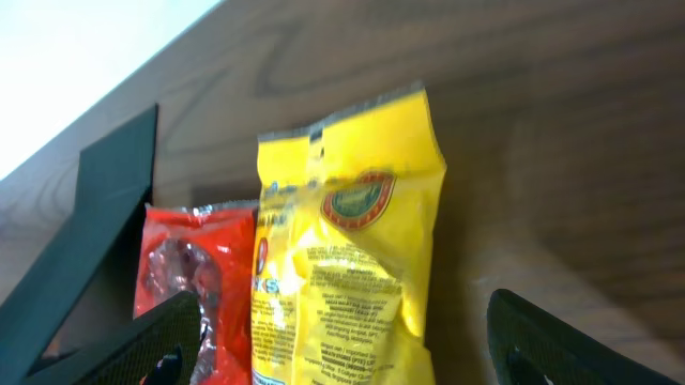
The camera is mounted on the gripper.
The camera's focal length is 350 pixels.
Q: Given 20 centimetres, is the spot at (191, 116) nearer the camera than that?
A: No.
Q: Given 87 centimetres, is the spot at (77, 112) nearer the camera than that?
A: Yes.
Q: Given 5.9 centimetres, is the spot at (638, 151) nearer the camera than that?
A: No.
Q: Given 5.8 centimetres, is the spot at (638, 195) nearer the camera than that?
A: No.
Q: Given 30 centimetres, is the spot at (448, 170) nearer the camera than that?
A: Yes.
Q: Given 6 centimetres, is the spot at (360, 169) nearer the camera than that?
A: No.
